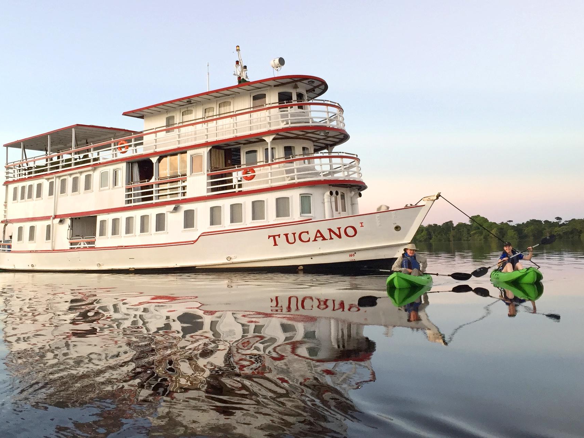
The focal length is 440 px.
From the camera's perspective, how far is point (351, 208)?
1863 centimetres

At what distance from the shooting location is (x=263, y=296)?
1134 centimetres

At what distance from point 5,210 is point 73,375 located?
26904mm

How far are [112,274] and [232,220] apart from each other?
7317mm

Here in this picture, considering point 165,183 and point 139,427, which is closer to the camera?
point 139,427

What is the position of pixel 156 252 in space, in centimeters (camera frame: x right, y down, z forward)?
(-608, 150, 1982)

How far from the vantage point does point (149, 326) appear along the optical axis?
7775mm

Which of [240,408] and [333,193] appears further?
[333,193]

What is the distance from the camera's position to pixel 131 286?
589 inches

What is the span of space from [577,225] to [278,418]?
83.9m

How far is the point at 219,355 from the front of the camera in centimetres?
574

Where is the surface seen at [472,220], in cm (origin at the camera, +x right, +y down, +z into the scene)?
(625, 4, 1544)

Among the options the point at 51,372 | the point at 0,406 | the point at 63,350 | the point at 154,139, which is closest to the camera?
the point at 0,406

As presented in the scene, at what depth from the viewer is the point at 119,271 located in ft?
70.6

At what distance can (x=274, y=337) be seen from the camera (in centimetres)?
672

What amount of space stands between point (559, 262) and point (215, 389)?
25555mm

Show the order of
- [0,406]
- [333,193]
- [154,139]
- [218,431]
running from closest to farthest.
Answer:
1. [218,431]
2. [0,406]
3. [333,193]
4. [154,139]

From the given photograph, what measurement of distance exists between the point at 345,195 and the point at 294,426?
591 inches

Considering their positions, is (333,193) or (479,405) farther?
(333,193)

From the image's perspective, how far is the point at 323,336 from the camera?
6.81 m

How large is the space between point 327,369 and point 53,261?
2289cm

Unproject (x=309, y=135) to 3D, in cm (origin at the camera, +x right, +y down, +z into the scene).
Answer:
(75, -360, 1898)

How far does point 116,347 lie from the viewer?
629 cm
